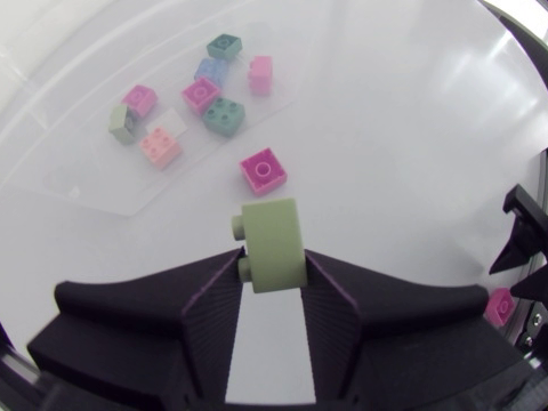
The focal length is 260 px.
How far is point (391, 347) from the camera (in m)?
0.037
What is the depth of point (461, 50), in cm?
32.5
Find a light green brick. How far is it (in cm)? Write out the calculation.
Pixel: (271, 244)
Edges: (262, 202), (275, 290)
Size in pixels = sqrt((275 - 262)^2 + (290 - 202)^2) = 89 px
Real size: about 3.2 cm
Distance from the camera = focal length * real size / size in pixels = 260 * 3.2 / 89 = 9.3 cm
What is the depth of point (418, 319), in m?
0.038
